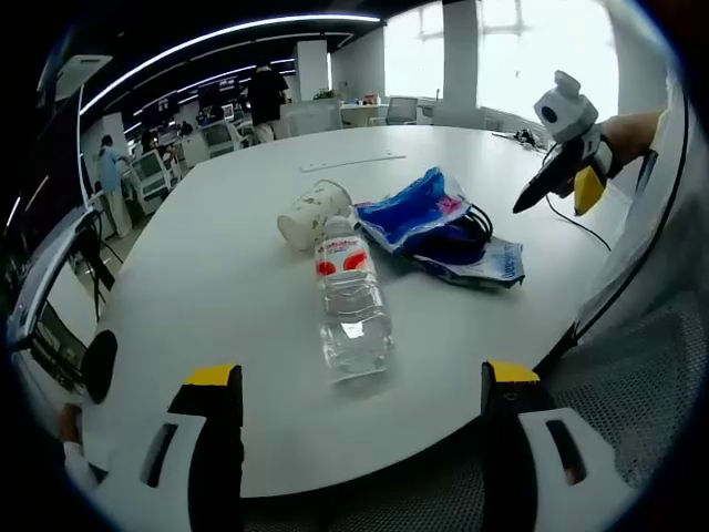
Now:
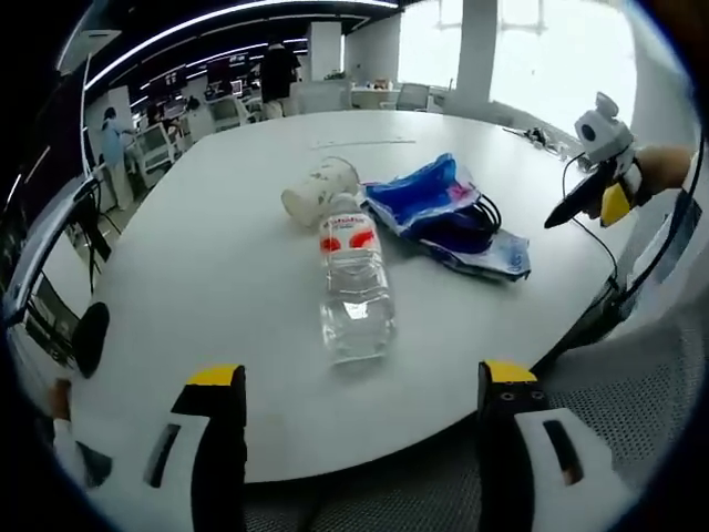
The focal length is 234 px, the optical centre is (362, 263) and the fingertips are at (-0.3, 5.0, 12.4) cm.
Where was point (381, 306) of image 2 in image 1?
[378, 323]
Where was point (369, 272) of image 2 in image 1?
[364, 292]
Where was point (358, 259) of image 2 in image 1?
[353, 281]
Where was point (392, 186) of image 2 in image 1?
[382, 206]
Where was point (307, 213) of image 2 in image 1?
[302, 237]
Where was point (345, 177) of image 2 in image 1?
[336, 200]
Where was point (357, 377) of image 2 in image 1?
[358, 392]
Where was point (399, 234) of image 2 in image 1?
[392, 252]
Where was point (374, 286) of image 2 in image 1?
[369, 305]
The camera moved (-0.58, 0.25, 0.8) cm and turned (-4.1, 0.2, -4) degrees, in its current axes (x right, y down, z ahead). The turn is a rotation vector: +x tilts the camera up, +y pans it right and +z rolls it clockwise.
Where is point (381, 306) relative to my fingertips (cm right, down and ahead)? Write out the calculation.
Match in image 1: (378, 323)
Lens distortion: small
With the camera's turn undone = (378, 323) rotated by (4.1, -0.2, 4) degrees = (373, 306)
Parallax in x = 373 - 381 = -8 px, too small to triangulate
Estimated depth: about 16.4 cm
Right of the camera = (x - centre x) * depth / focal length = (381 - 362) * 16.4 / 234 = 1.3 cm
Down from the camera = (y - centre y) * depth / focal length = (306 - 263) * 16.4 / 234 = 3.0 cm
From the fingertips = (right, down, depth) - fingertips = (1.3, 3.0, 16.4) - (-0.3, 5.0, 12.4) = (1.6, -2.0, 4.0) cm
Between the fingers? no
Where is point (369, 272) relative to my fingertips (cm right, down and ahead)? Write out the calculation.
Match in image 1: (364, 292)
Lens distortion: small
With the camera's turn undone = (364, 292) rotated by (4.1, -0.2, 4) degrees = (362, 275)
Parallax in x = 362 - 369 = -7 px, too small to triangulate
Estimated depth: about 17.0 cm
Right of the camera = (x - centre x) * depth / focal length = (369 - 362) * 17.0 / 234 = 0.5 cm
Down from the camera = (y - centre y) * depth / focal length = (272 - 263) * 17.0 / 234 = 0.7 cm
From the fingertips = (right, down, depth) - fingertips = (0.5, 0.7, 17.0) - (-0.3, 5.0, 12.4) = (0.8, -4.3, 4.6) cm
Between the fingers? no
